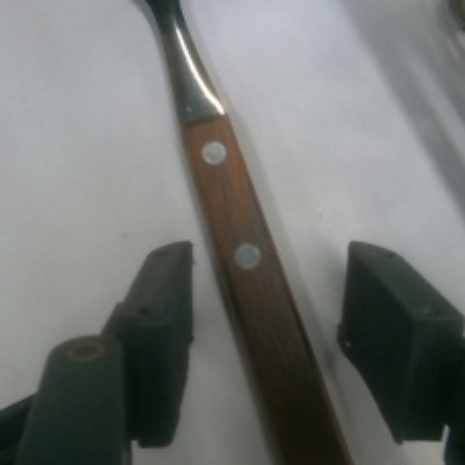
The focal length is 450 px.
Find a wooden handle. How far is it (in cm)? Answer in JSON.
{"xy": [300, 414], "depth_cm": 8.8}
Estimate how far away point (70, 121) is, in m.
0.12
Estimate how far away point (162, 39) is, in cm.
12.5
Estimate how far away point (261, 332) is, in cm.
10.6
